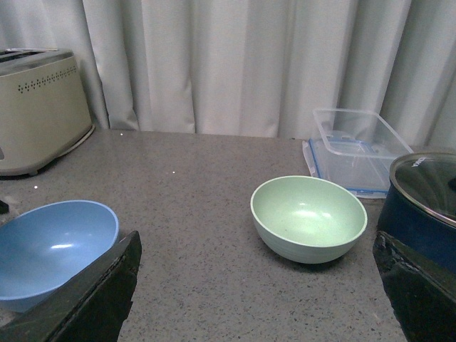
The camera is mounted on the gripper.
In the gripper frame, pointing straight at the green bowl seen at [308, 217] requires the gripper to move down.
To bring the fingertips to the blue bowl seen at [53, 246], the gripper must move 225 mm to the left, 183 mm down and 181 mm forward.
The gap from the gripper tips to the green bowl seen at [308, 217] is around 316 mm.
